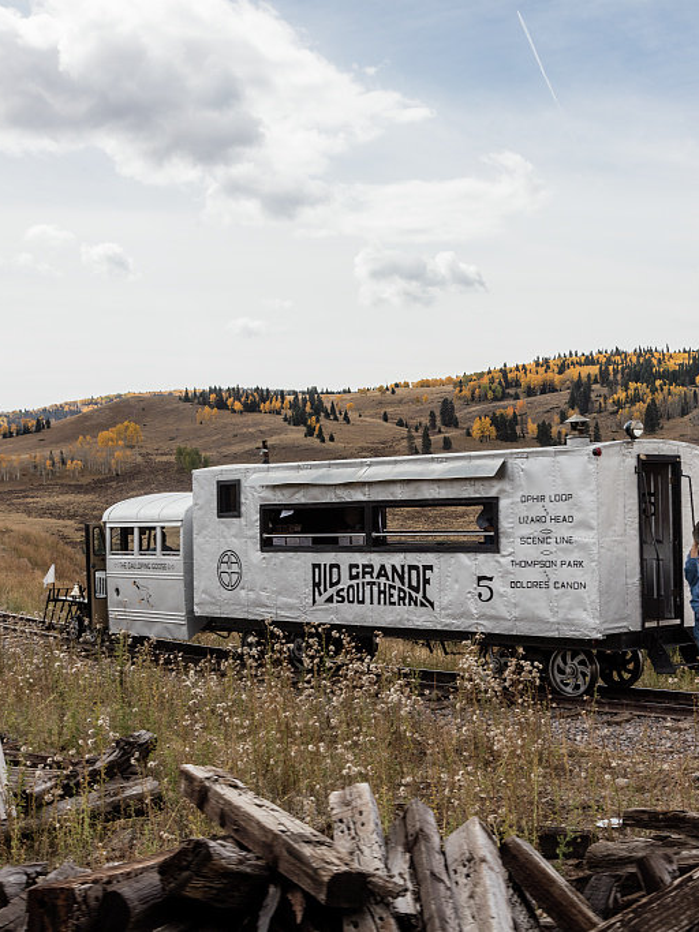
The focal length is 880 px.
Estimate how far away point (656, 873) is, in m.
4.277
